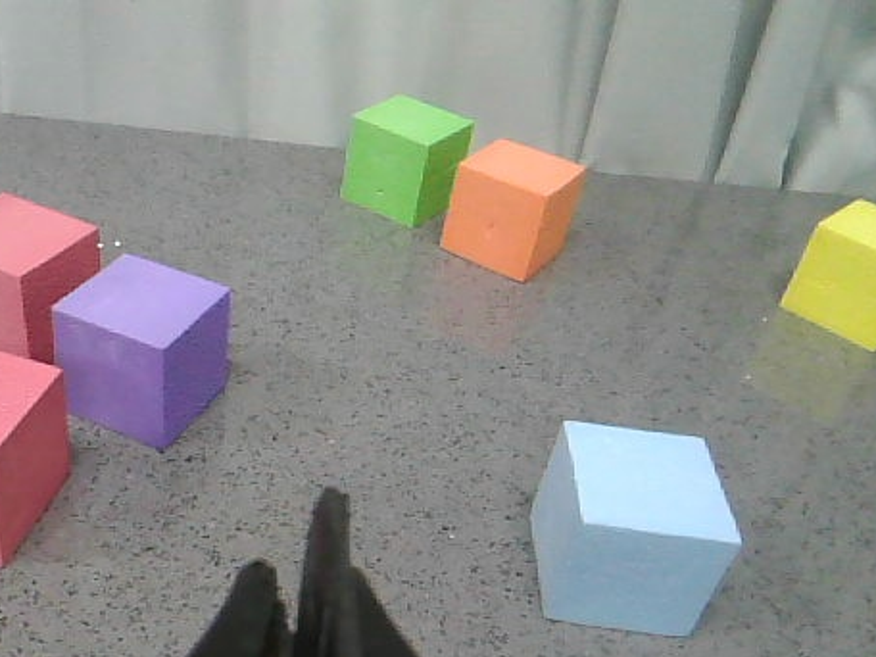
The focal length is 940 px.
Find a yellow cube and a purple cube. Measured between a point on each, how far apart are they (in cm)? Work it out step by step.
Yellow cube: pixel (857, 283), depth ≈ 56.1 cm
Purple cube: pixel (141, 331), depth ≈ 41.4 cm
Gap across the image ≈ 40.0 cm
Depth gap = 56.1 - 41.4 = 14.7 cm
Distance = √(gap across the image² + depth gap²) = √(40.0² + 14.7²) = 42.6 cm
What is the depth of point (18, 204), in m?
0.489
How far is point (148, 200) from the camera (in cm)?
63.4
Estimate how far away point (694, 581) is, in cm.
36.6
